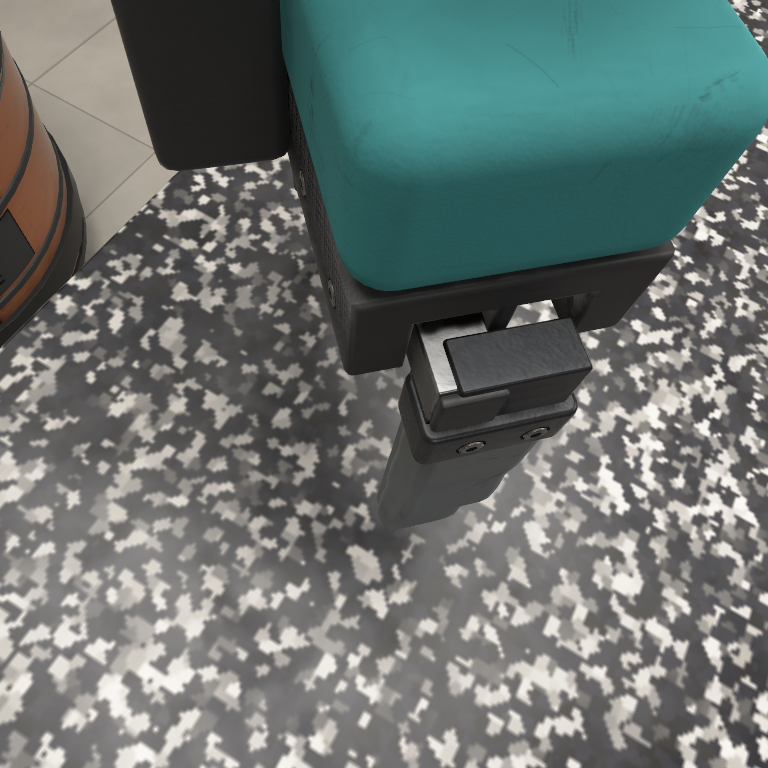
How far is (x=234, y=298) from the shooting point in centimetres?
23.5

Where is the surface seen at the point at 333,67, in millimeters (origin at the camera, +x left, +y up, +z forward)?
(5, 31, 65)

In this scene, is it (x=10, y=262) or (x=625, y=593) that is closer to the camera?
(x=625, y=593)

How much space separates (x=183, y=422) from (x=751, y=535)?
190mm

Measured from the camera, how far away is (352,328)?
0.086 meters

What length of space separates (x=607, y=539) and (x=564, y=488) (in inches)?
0.81

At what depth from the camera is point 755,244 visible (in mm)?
272

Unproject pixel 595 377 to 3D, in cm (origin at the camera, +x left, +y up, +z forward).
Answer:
(-7.6, 0.2, 23.6)

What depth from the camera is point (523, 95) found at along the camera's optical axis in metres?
0.061

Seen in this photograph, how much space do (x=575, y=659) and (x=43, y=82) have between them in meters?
1.473

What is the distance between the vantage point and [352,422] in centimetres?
21.9

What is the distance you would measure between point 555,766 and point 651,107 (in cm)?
17.8

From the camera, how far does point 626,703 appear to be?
0.190 meters

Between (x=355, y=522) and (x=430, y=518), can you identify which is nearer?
(x=430, y=518)

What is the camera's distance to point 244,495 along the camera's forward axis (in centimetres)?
20.5

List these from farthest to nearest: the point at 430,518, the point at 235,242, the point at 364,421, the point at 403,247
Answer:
the point at 235,242, the point at 364,421, the point at 430,518, the point at 403,247

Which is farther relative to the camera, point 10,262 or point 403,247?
point 10,262

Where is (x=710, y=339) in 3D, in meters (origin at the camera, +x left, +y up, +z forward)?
(-0.124, 0.017, 0.249)

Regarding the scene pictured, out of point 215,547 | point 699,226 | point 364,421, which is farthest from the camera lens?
point 699,226

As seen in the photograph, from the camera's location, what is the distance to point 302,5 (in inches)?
2.81

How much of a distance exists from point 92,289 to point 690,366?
0.717ft

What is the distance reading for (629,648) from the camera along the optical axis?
196mm
